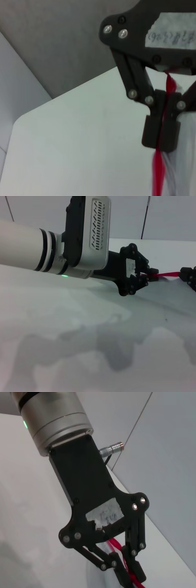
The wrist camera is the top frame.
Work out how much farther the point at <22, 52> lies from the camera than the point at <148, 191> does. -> 54.9 cm
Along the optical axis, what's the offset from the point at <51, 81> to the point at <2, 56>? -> -18.5 cm
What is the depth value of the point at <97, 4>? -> 91.9 cm
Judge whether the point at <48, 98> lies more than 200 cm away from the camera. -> no
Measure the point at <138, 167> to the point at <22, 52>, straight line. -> 63.8 cm
